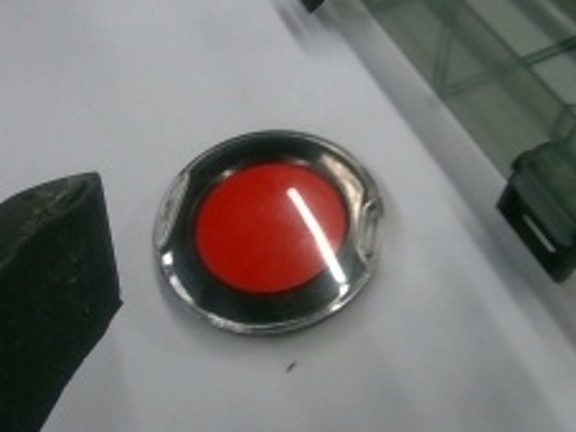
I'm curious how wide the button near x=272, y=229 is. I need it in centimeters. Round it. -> 6cm
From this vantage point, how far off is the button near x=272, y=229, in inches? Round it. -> 6in
